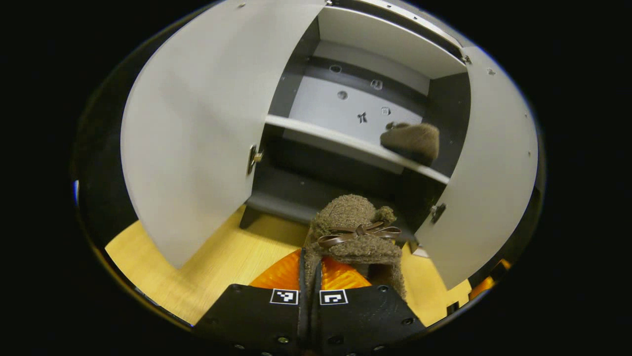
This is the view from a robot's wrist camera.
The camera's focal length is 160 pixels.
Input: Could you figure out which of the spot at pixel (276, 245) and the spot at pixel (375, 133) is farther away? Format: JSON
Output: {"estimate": "spot at pixel (375, 133)"}
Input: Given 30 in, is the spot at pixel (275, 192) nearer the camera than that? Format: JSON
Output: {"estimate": true}
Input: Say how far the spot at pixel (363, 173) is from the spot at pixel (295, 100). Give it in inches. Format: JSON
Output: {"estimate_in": 16.5}
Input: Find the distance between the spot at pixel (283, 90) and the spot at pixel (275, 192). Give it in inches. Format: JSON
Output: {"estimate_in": 12.8}
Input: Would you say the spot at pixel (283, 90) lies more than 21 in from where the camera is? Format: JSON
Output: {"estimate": false}
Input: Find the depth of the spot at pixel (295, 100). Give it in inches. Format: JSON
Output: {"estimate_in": 21.1}
